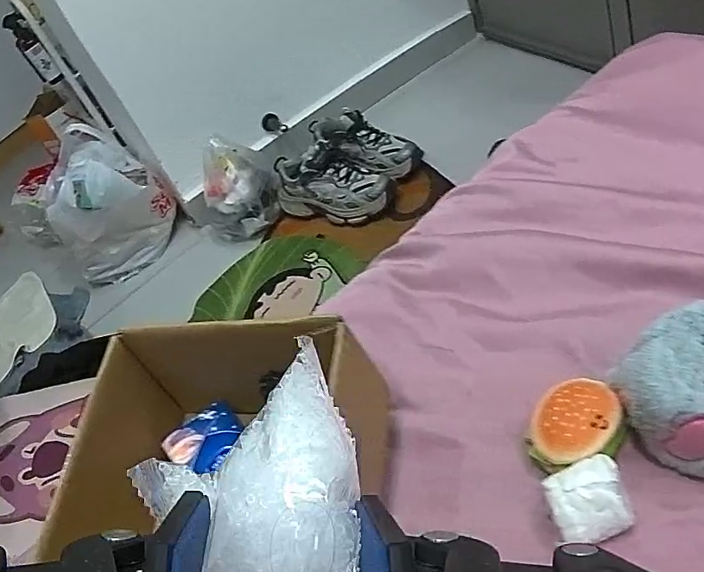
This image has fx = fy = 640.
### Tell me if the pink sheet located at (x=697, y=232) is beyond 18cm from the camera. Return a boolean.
True

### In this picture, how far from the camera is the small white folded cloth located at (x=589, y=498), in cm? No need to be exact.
28

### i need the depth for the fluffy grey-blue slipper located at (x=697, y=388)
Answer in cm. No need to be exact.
27

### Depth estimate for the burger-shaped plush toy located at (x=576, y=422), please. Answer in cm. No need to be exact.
31

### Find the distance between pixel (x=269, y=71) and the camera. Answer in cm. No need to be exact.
127

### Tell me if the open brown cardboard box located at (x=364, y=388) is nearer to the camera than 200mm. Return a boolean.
False

